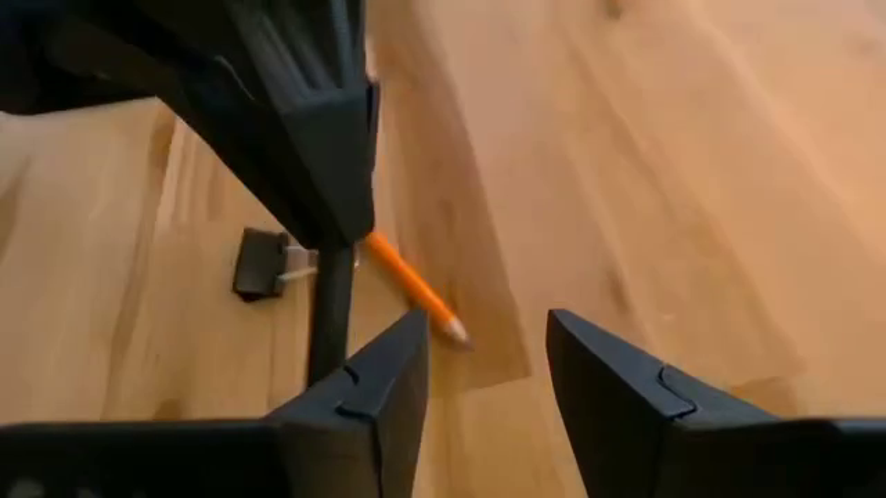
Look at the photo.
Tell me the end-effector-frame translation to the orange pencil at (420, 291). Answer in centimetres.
The gripper should go 2.4 centimetres to the left, 2.6 centimetres down and 7.2 centimetres forward.
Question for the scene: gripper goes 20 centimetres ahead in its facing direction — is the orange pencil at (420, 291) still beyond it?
No
